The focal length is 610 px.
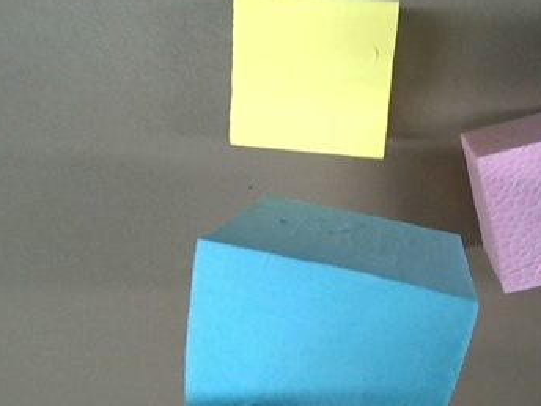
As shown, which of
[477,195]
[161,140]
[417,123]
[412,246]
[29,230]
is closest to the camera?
[412,246]

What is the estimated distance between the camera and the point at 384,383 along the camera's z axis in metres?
0.123

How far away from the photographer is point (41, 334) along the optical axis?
0.358 m

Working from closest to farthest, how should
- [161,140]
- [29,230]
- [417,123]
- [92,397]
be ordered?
[417,123]
[161,140]
[29,230]
[92,397]

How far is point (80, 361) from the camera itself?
1.176 ft

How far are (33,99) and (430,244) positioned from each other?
0.799 feet

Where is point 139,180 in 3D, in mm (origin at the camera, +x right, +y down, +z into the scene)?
(-66, -11, 323)

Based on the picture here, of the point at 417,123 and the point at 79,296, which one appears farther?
the point at 79,296

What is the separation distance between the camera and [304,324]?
12.4cm

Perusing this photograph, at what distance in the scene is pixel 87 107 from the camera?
318 mm

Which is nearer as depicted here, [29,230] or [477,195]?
[477,195]

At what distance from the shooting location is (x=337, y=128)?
0.238m

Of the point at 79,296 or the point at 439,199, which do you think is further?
the point at 79,296

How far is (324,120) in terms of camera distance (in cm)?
23.8

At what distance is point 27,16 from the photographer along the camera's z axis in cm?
31.1

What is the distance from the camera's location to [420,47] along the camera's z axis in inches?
11.01

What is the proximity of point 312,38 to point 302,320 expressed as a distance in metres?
0.137

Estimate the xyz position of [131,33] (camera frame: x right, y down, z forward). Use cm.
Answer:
(-6.5, -8.0, 30.4)

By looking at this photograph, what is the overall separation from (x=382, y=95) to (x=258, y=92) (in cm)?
4.8

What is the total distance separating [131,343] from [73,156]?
107mm

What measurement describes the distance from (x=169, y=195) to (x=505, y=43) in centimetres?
18.1

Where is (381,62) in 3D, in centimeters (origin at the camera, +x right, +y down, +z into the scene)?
(4.2, -5.3, 22.9)

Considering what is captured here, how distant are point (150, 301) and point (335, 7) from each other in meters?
0.192
